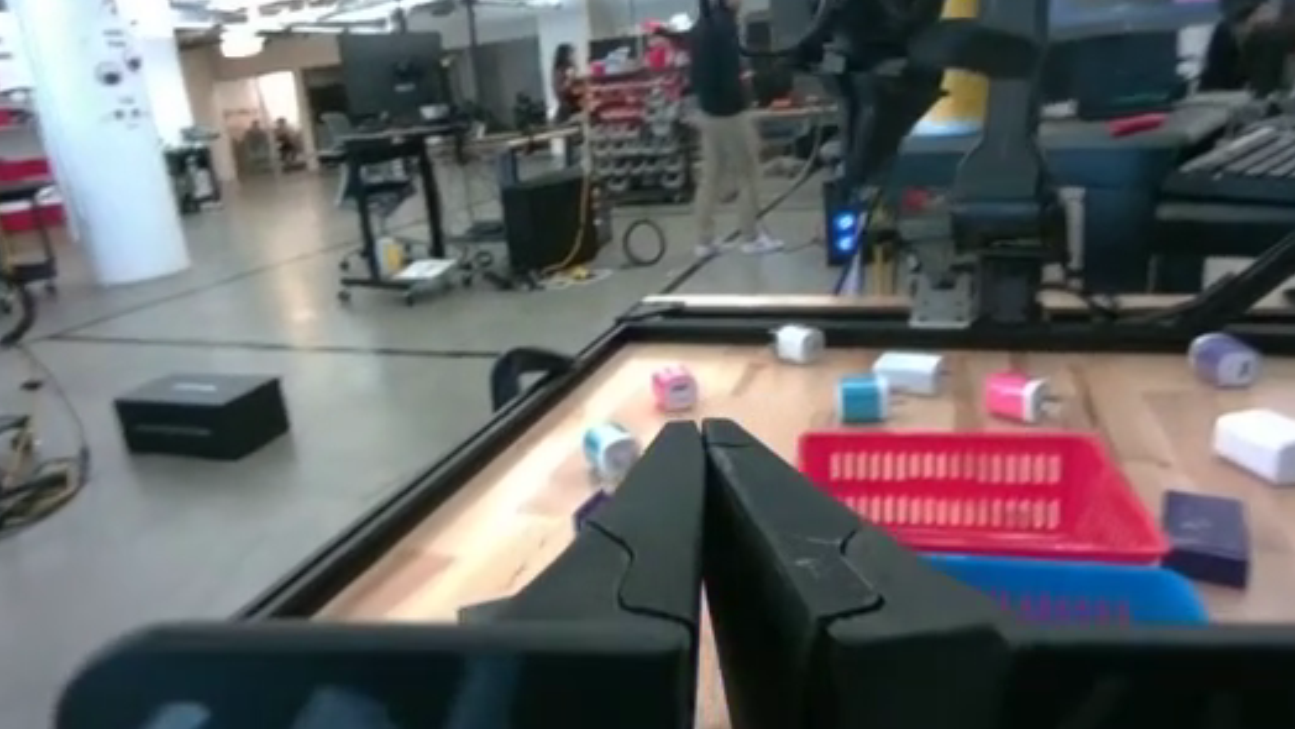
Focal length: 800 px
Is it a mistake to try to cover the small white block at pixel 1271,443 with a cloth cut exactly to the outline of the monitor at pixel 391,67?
No.
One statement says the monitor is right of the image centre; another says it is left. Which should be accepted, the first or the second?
The second.
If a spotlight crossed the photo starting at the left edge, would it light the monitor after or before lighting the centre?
Before.
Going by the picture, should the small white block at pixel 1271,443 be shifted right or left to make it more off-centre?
Right.
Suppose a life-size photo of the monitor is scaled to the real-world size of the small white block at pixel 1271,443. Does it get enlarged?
No.
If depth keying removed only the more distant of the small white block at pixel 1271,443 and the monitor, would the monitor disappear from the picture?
Yes.
